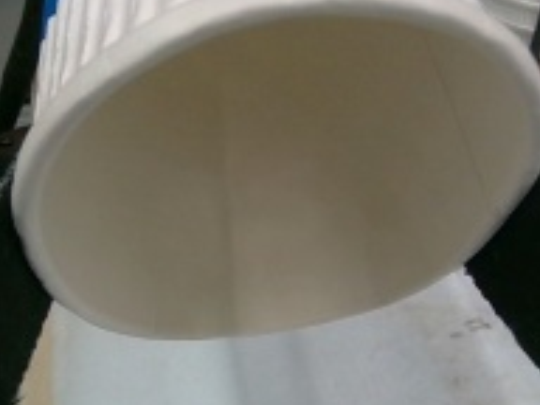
(1) Which of pixel (291, 369) and pixel (12, 226) is at the front, depth-wise?
Solution: pixel (12, 226)
(2) How far is pixel (206, 389) away from pixel (12, 226) (millimetres)?
Solution: 160
(3) For this image, determine the depth of pixel (459, 355). I need it in millimetres.
Solution: 229
